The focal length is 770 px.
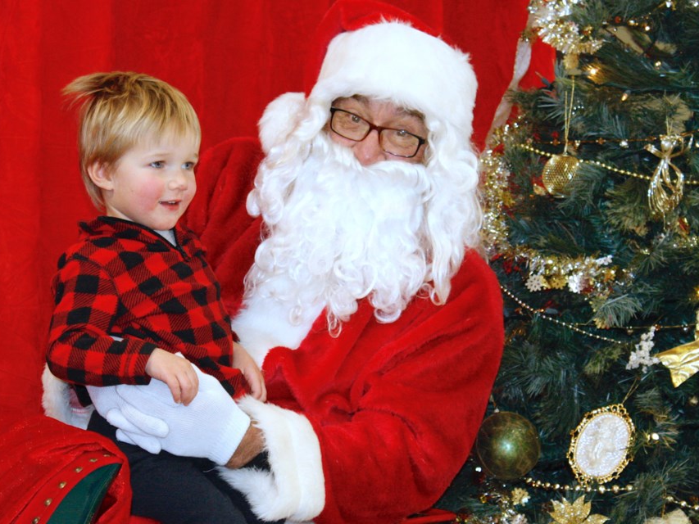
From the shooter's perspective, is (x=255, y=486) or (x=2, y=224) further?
(x=2, y=224)

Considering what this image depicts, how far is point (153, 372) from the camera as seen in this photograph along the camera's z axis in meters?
1.49

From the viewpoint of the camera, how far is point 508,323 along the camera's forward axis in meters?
2.48

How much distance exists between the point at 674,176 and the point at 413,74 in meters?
0.80

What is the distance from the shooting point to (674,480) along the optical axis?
2.26 m

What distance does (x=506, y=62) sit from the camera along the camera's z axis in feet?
10.5

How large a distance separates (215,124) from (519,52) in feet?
3.74

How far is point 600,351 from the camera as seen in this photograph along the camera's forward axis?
7.37 ft

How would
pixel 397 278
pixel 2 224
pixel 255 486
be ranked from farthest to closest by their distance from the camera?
1. pixel 2 224
2. pixel 397 278
3. pixel 255 486

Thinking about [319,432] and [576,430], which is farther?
[576,430]

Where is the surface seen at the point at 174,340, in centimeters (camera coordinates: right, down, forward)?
(-38, 17, 165)

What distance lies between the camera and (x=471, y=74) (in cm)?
218

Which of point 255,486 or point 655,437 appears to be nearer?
point 255,486

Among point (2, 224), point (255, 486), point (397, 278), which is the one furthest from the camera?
point (2, 224)

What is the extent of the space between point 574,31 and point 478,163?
472 millimetres

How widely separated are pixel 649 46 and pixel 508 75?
1.00 m

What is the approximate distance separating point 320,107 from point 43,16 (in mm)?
1029

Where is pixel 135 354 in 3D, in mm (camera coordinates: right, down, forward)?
(-413, 180, 1484)

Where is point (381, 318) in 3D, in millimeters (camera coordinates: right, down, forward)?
(84, 150, 2025)

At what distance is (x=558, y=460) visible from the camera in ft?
7.98

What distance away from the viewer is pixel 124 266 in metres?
1.62

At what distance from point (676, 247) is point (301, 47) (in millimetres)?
1559

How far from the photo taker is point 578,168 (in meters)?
2.17
